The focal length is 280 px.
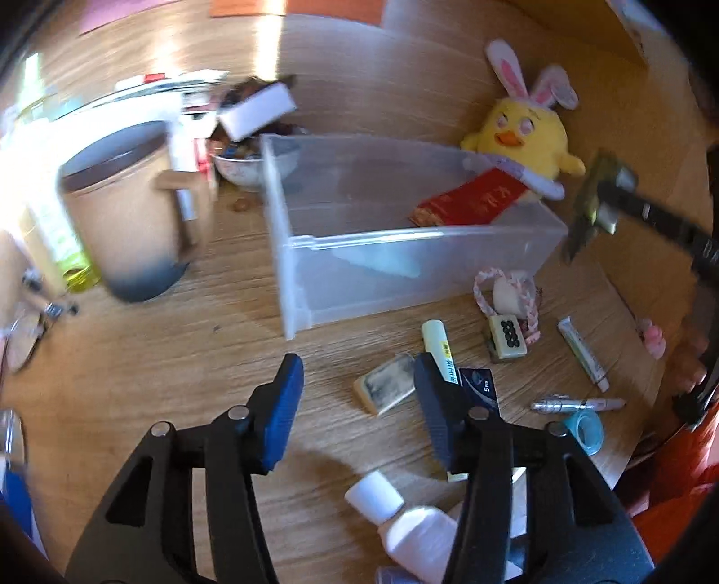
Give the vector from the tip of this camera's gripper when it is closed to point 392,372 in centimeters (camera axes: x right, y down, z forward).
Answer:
(2.0, 1.3, 2.4)

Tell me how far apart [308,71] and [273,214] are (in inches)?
10.21

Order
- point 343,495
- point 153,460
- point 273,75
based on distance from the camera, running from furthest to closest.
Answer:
point 273,75 → point 343,495 → point 153,460

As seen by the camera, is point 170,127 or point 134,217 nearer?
point 134,217

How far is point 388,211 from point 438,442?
252 mm

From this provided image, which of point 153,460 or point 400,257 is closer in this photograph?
point 153,460

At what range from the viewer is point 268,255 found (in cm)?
21.7

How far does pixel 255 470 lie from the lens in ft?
0.197

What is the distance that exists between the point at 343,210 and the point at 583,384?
0.957 ft

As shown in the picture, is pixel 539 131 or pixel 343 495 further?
pixel 539 131

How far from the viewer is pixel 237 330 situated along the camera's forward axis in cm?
16.7

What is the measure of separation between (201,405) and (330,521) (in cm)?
9.4

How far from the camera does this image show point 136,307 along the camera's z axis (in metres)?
0.159

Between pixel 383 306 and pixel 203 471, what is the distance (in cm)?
15.6

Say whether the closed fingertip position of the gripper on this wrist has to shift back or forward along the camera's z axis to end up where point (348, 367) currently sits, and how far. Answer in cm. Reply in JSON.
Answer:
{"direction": "forward", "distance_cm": 3.4}

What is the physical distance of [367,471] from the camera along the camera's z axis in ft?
0.405

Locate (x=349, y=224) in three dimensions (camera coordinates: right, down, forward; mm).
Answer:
(-10, -64, 261)

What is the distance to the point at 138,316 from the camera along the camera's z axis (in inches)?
6.12

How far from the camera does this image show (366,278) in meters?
0.156

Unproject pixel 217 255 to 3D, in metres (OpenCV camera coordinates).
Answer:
(-0.119, -0.029, 0.209)

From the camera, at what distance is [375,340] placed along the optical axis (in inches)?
7.12

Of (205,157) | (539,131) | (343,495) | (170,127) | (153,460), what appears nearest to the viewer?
(153,460)

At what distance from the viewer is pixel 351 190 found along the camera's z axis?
0.925 feet

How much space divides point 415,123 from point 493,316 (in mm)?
326

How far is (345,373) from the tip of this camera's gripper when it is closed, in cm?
3.6

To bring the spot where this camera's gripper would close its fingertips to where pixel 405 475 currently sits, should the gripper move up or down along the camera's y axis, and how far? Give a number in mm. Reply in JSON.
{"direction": "down", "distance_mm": 66}

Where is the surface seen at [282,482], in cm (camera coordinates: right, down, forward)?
(-3.9, 9.8, 11.2)
